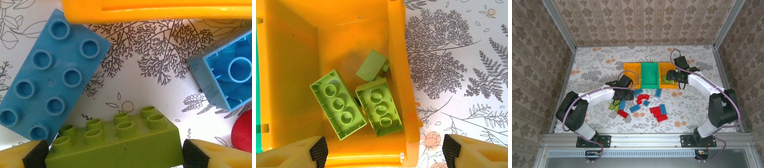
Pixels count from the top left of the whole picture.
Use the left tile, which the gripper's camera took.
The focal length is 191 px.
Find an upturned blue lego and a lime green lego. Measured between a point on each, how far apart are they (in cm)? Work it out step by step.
Upturned blue lego: pixel (237, 71), depth ≈ 10.1 cm
Lime green lego: pixel (115, 149), depth ≈ 8.6 cm
Offset in the image plane ≈ 7.5 cm
Depth offset = 10.1 − 8.6 = 1.5 cm
Total distance = √(offset in the image plane² + depth offset²) = √(7.5² + 1.5²) = 7.6 cm
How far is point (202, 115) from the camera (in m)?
0.122
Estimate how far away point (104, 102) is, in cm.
11.6
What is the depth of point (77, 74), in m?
0.094
